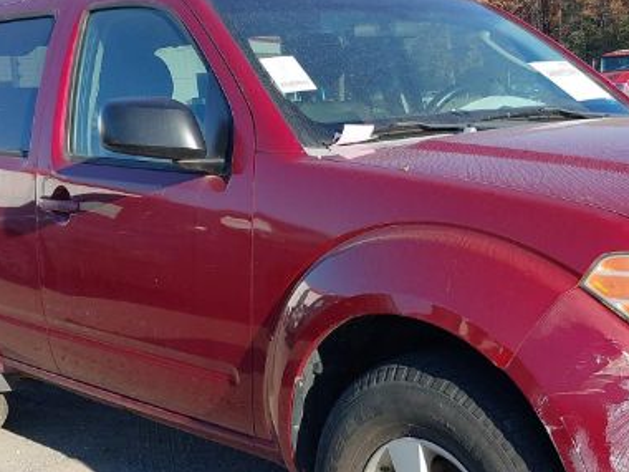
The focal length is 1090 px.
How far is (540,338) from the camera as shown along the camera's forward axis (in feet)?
7.71

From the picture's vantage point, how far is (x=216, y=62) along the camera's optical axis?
342 cm

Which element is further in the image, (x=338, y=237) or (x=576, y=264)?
(x=338, y=237)

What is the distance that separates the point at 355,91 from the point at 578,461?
156 centimetres

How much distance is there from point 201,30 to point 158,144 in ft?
1.71

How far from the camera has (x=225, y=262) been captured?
10.7 ft

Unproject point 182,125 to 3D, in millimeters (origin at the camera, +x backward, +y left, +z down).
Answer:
(-3181, 371, -312)

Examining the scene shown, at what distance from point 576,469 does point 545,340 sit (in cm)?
29

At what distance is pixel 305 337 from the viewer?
292 cm

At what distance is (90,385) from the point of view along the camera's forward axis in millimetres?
4093

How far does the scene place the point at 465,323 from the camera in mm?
2480

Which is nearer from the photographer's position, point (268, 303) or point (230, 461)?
point (268, 303)

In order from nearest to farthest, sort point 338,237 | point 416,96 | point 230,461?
point 338,237
point 416,96
point 230,461

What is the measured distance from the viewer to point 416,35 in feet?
12.7

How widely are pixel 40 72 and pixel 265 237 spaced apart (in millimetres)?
1564

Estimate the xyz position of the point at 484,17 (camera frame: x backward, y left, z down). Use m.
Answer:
(-4.34, -0.67, -0.86)

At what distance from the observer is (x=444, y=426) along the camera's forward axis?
2.56m

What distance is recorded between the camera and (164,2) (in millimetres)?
3712

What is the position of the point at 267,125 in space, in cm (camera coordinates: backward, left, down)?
(-322, 13, -32)

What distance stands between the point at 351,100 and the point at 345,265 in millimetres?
783

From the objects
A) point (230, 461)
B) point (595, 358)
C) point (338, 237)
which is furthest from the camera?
point (230, 461)

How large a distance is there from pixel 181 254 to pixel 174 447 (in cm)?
183
